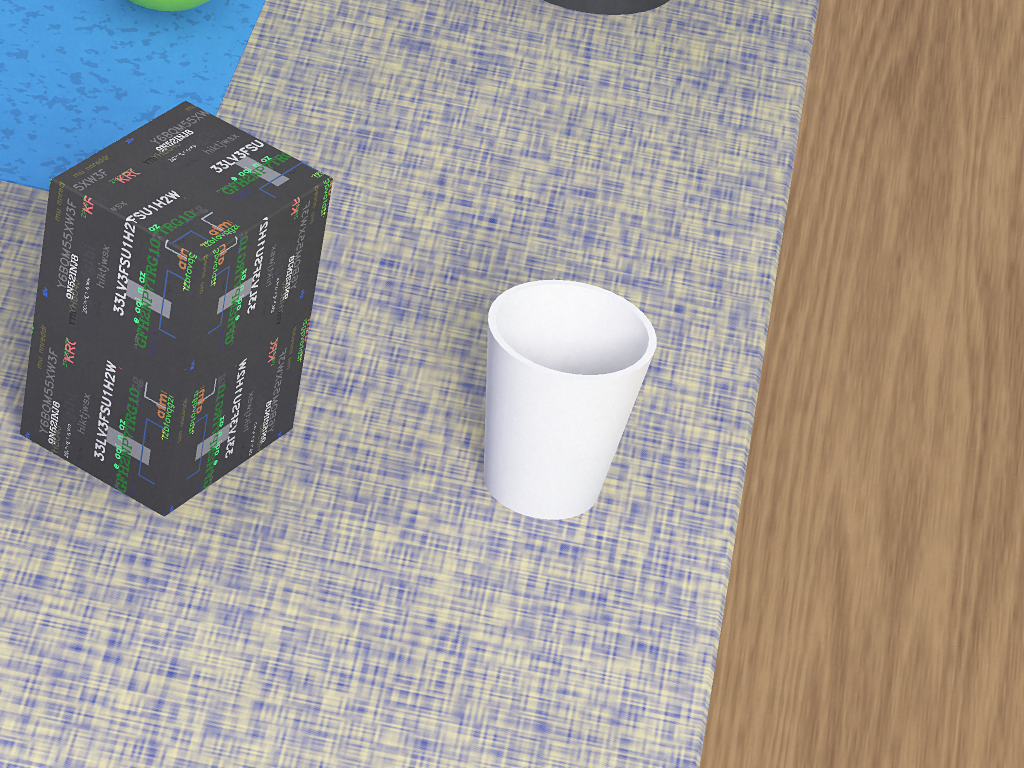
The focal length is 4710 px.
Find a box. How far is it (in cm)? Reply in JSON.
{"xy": [173, 305], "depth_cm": 175.0}
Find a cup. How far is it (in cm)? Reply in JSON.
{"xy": [559, 393], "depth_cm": 179.3}
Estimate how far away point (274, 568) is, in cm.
178.6
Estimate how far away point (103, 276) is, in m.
1.765
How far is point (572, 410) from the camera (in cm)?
179.8
